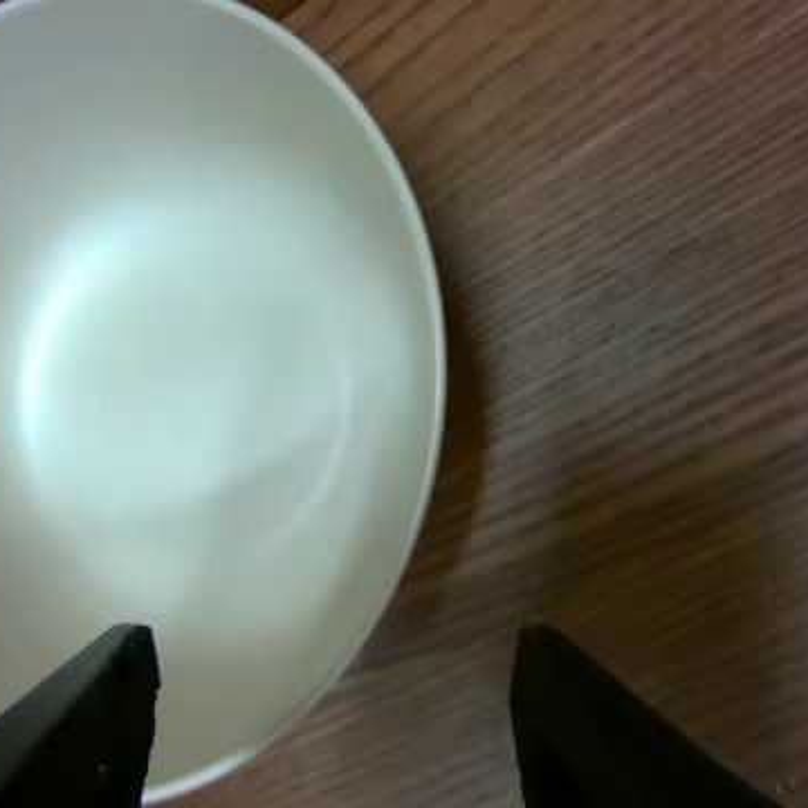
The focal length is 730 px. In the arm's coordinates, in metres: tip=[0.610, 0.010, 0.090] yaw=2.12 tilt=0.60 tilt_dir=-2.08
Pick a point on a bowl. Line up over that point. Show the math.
Bowl: at (99, 402)
Going straight down, the gripper lands at: (438, 571)
Error right in the image ≈ -0.101 m
Error up in the image ≈ 0.044 m
Image right, in the arm's axes = (cos(yaw), sin(yaw)) = (cos(2.12), sin(2.12)) = (-0.522, 0.853)
Image up, in the arm's axes = (-sin(yaw), cos(yaw)) = (-0.853, -0.522)
Move = error right * image right + error up * image up = -0.101 * (-0.522, 0.853) + 0.044 * (-0.853, -0.522) = (0.015, -0.109) m
New position = tip + move = (0.610, 0.010) + (0.015, -0.109) = (0.625, -0.099) m
Distance to move = sqrt(0.015^2 + (-0.109)^2) = 0.110 m
Already lined up (within 0.02 m)? 0.110 >= 0.02, so no
